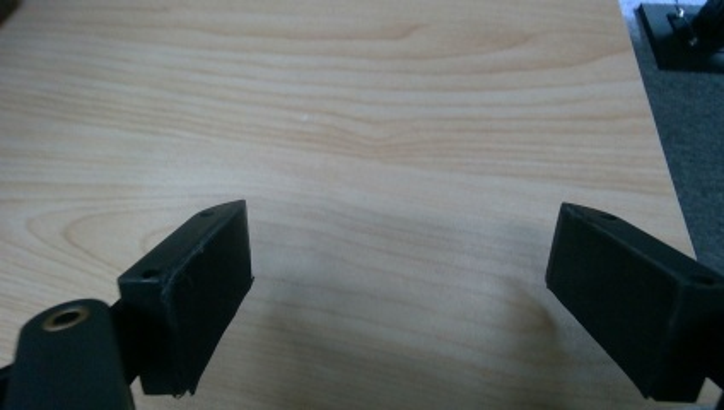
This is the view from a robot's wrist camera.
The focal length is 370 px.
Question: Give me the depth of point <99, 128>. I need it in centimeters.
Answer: About 15 cm from the camera.

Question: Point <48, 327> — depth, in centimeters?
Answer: Roughly 6 cm.

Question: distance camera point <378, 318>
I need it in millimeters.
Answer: Roughly 105 mm from the viewpoint.

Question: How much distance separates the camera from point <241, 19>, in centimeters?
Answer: The camera is 19 cm from point <241, 19>.

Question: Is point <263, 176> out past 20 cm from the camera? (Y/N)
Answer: N.

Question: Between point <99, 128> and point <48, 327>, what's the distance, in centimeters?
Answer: 12 cm or so.

